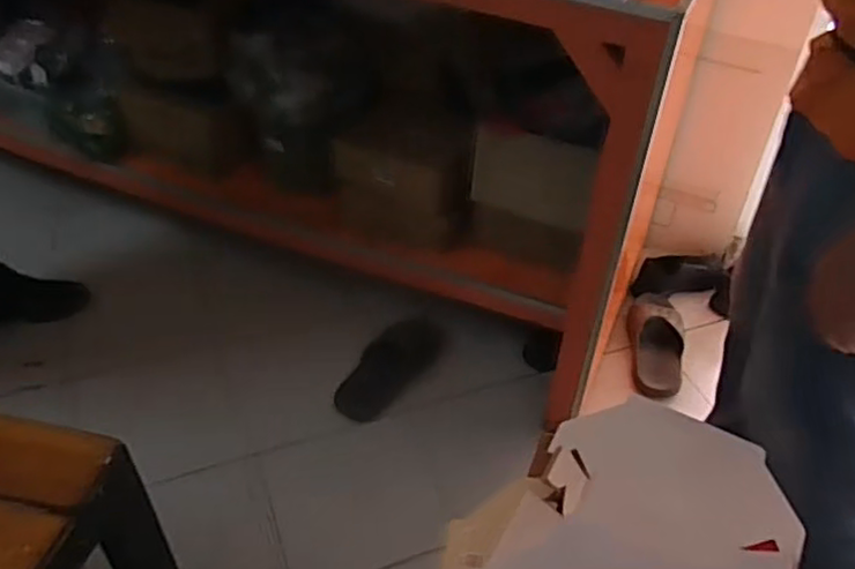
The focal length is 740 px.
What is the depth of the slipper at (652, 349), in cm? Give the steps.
Edges: (652, 297), (662, 402)
True span parallel to the image plane: about 23.1 cm
Span in pixels = sqrt((662 - 652)^2 + (402 - 297)^2) = 105 px
Distance = focal length * true span / span in pixels = 740 * 23.1 / 105 = 162.8 cm
